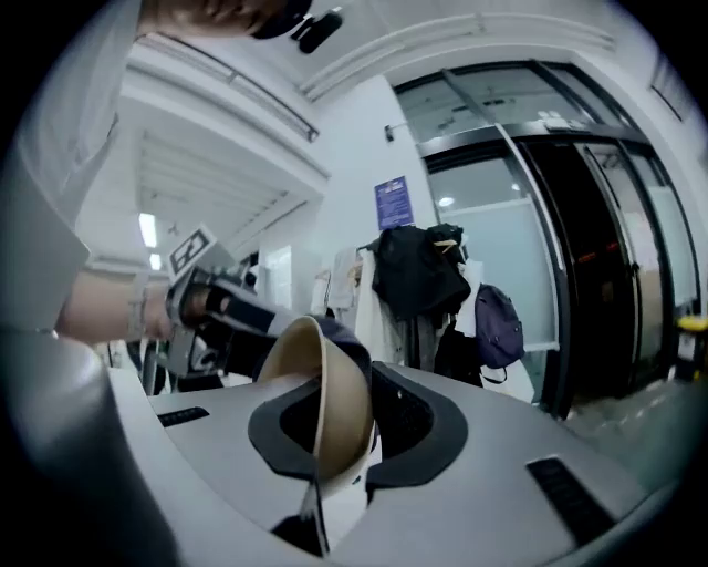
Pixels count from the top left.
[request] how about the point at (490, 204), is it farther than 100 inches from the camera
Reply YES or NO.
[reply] NO
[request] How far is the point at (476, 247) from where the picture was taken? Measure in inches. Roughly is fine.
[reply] approximately 50 inches
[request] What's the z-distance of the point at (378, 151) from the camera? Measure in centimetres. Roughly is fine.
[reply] approximately 140 centimetres
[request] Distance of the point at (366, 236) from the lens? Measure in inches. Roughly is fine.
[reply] approximately 54 inches
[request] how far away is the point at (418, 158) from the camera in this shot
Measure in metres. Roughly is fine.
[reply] approximately 1.20 metres
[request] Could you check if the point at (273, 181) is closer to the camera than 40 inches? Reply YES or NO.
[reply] NO
